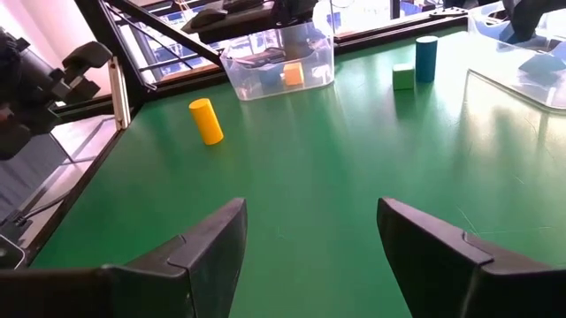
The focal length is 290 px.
Could the gripper sweep through the whole right half of the photo and hit the small green block located at 403,70?
A. no
B. yes
B. yes
Sliding a ruler held flat across the picture from its top edge downward, which of the blue cylinder located at 427,42 or the yellow block located at 201,109 does the ruler reach first?
A. the yellow block
B. the blue cylinder
B. the blue cylinder
From the camera's perspective, is 'to the right of the yellow block located at 201,109' a wrong description of where the small green block located at 403,70 is?
A. yes
B. no
B. no
Suppose a hand presses on the camera-view left side of the yellow block located at 201,109 and shoves it sideways; will the yellow block located at 201,109 go away from the gripper or toward the gripper?
A. toward the gripper
B. away from the gripper
A. toward the gripper
Should a centred tool travel away from or towards the right side of the frame to grab the blue cylinder located at 427,42?
A. away from
B. towards
B. towards
